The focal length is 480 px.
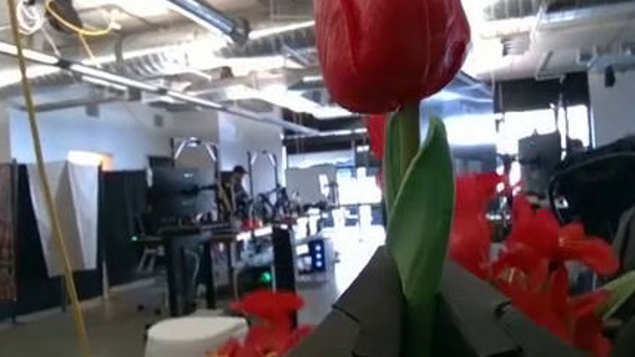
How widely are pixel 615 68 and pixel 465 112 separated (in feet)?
16.187

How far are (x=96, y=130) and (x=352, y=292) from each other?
586.2 cm

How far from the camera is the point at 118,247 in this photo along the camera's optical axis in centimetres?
533.0

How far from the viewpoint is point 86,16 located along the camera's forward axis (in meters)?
4.424

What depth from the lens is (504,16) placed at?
375.3cm

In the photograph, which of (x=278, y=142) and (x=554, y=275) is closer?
(x=554, y=275)

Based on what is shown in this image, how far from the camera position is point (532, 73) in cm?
517.6

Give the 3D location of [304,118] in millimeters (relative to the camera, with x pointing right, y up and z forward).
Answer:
(-124, 651, 5310)

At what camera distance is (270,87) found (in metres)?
5.351

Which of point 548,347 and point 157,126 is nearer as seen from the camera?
point 548,347

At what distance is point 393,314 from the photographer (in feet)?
0.234

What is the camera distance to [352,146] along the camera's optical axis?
5.211m

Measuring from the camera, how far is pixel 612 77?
201.75 inches

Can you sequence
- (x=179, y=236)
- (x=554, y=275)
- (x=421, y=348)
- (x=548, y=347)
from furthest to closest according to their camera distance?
(x=179, y=236)
(x=554, y=275)
(x=421, y=348)
(x=548, y=347)

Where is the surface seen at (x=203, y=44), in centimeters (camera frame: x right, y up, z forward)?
(-105.5, 124.6, 462.4)

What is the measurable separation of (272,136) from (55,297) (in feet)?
9.328

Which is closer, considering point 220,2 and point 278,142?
point 220,2

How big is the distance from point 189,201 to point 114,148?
73.74 inches

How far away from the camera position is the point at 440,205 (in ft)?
0.270

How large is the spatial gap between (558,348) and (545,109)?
5.750m

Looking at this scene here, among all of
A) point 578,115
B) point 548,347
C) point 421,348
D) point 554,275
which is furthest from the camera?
point 578,115

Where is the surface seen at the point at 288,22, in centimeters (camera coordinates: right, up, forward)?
(-24.7, 139.5, 437.6)

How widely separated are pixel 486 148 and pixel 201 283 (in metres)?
3.019
